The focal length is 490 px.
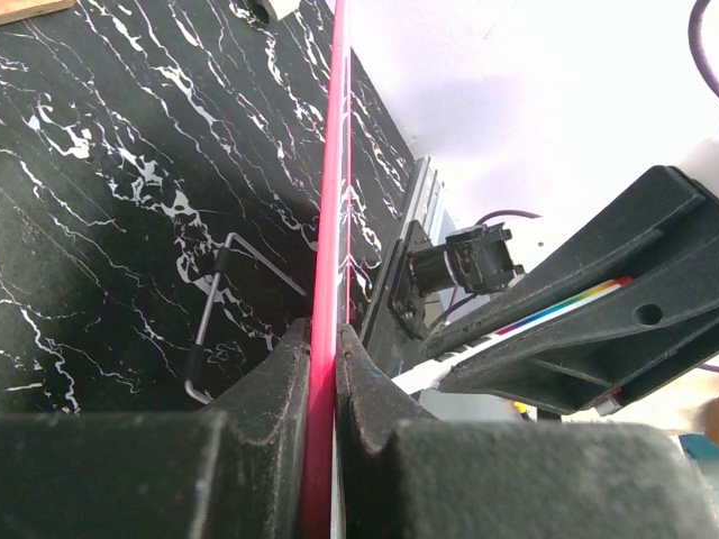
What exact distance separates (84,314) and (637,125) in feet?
2.698

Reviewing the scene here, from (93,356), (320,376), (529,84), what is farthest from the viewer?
(529,84)

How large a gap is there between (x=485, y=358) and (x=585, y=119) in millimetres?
738

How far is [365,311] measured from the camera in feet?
1.845

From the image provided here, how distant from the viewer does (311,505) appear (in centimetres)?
9.0

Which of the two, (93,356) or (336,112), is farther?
(93,356)

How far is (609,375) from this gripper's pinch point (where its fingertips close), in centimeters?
13.5

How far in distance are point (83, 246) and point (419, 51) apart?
2.105 feet

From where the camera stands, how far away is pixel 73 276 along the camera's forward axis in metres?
0.279

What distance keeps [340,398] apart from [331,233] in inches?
2.38

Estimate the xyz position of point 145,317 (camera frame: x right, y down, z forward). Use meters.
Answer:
(-0.143, 0.032, 0.314)

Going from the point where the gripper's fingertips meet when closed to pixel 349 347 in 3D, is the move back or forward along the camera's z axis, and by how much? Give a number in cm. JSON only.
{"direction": "back", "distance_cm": 3.3}

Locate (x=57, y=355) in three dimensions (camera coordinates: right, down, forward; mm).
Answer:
(-169, 48, 259)

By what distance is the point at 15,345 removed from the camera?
242 mm

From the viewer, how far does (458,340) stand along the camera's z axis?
196 millimetres

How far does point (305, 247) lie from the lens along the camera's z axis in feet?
1.628

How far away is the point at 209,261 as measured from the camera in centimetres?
37.7

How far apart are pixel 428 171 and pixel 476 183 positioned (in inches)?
4.12

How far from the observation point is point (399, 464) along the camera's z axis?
0.033m

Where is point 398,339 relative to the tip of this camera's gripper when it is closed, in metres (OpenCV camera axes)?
(0.059, 0.068, 0.459)

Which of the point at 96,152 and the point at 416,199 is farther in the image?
the point at 416,199

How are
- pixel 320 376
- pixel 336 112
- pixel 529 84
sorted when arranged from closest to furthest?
pixel 320 376, pixel 336 112, pixel 529 84

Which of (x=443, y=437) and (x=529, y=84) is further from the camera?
(x=529, y=84)

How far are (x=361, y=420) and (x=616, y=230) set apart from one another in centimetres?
16.6

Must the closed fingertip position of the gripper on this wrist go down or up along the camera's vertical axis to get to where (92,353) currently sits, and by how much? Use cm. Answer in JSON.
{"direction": "down", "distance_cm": 3.0}

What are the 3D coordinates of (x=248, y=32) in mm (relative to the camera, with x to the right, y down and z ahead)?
(-119, -254, 513)

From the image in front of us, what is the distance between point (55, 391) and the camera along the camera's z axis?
0.254 metres
